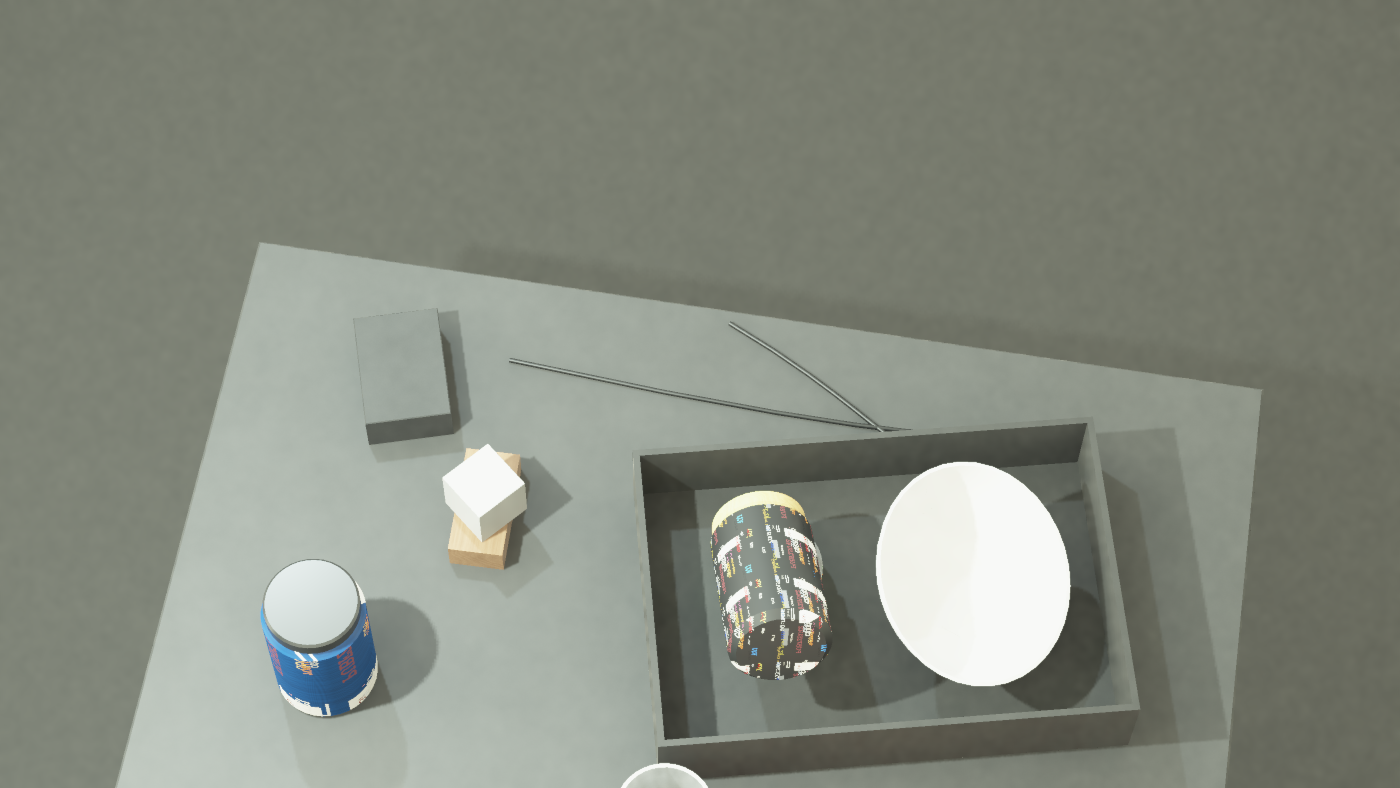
- 1 m — is the block at x=485, y=493 closer than that to the camera?
- No.
- Report the depth value at the jar at x=319, y=637.
- 2.47 m.
- Calculate the distance from the block at x=485, y=493 to the box at x=403, y=376.
- 0.15 m.
- If you measured from the camera, would the box at x=403, y=376 or point x=1326, y=679 be closer?
- The box at x=403, y=376.
- Say the depth of point x=331, y=678.
- 2.52 m.
- What distance is there between the jar at x=319, y=637 and point x=965, y=373?
- 0.62 m.
- depth of point x=751, y=722
- 2.59 m.
